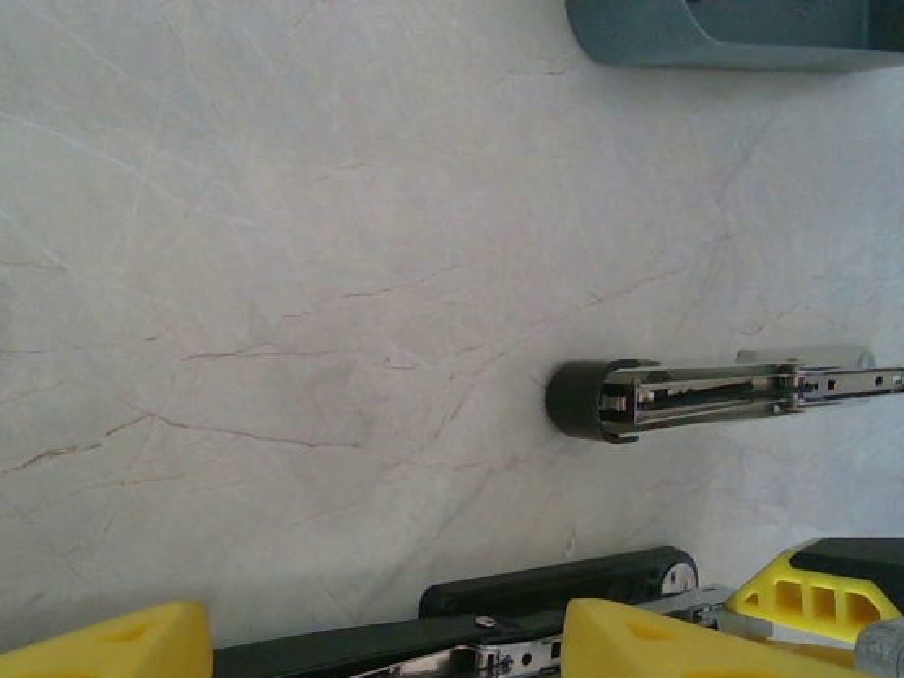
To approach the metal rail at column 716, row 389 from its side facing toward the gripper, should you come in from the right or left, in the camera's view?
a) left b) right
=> a) left
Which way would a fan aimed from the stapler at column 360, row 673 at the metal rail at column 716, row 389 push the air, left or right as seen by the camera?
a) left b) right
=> b) right
